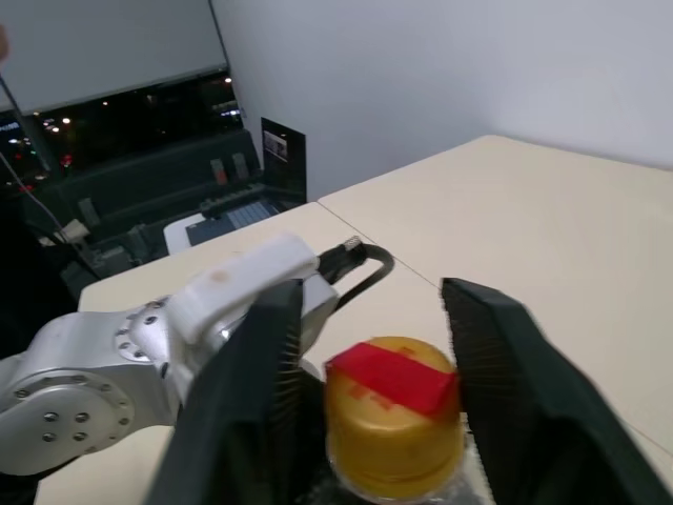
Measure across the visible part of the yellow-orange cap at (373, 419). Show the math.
Actual size ≈ 2.8 cm
Edges: (326, 421), (461, 417)
Size in the image = √((461 - 326)² + (421 - 417)²) = 135 px
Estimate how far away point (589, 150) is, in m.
0.66
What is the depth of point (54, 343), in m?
0.19
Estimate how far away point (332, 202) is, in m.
0.71
